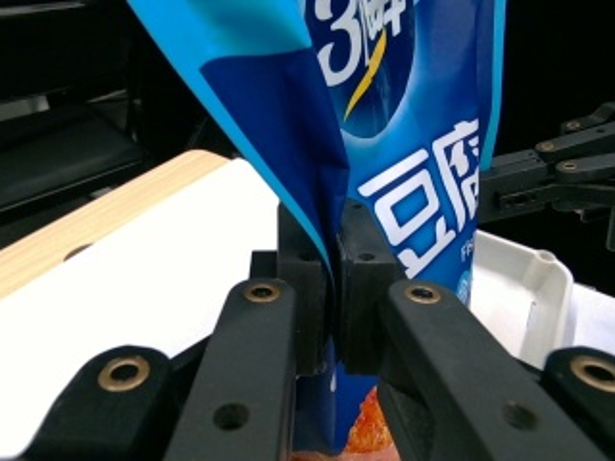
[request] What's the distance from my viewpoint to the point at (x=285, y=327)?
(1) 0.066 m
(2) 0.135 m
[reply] (1)
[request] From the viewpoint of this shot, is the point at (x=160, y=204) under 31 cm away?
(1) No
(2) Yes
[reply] (1)
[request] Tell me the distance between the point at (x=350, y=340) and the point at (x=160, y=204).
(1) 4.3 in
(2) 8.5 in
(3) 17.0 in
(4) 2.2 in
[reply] (3)
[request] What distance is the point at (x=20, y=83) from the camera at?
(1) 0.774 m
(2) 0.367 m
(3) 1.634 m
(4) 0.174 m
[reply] (1)
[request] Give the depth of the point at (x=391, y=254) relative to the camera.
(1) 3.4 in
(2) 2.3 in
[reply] (1)
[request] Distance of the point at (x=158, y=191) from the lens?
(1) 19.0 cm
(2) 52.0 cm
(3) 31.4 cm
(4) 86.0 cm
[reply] (2)
